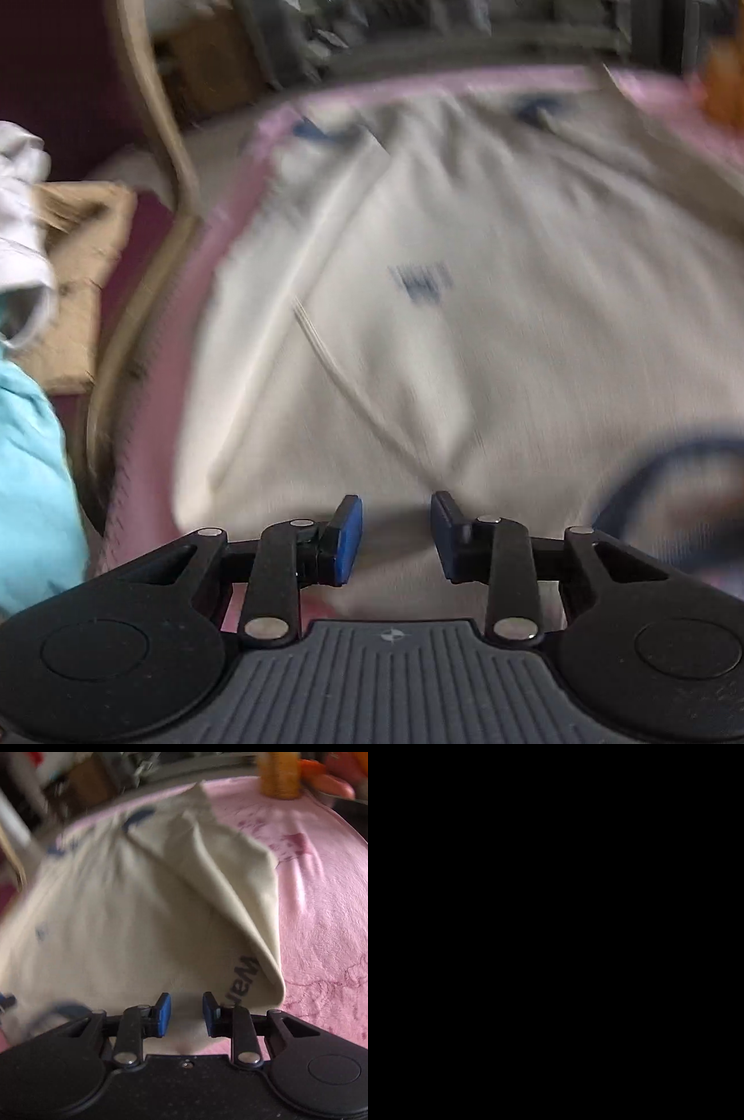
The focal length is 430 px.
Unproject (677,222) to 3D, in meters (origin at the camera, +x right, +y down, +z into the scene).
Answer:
(0.218, -0.114, 0.236)

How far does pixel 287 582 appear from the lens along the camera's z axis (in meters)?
0.07

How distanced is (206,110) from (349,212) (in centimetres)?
208.2

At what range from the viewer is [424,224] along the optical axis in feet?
0.95

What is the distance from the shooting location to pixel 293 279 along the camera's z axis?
0.29 metres

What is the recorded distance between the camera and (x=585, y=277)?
22.4 centimetres

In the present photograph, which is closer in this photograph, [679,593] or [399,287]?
[679,593]

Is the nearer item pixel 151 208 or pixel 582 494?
pixel 582 494

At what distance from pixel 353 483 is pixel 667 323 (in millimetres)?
187

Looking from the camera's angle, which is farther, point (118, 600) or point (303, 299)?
point (303, 299)

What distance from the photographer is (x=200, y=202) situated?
39.5cm

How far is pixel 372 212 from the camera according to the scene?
31.5 centimetres

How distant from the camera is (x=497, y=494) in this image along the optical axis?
0.17 meters

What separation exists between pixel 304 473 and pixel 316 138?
0.42m

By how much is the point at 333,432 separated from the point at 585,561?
14.6cm

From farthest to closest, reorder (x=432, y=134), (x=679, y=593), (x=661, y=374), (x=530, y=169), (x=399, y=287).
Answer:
1. (x=432, y=134)
2. (x=530, y=169)
3. (x=399, y=287)
4. (x=661, y=374)
5. (x=679, y=593)

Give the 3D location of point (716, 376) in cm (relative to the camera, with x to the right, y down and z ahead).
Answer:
(17.5, -0.1, 16.6)

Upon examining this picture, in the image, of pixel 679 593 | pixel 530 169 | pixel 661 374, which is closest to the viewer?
pixel 679 593

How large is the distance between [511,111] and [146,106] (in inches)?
15.38

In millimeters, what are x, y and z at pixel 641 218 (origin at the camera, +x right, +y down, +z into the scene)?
(189, -114, 246)

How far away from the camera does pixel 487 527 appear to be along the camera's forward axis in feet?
0.32

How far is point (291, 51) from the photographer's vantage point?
1675 millimetres

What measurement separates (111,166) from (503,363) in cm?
44.8
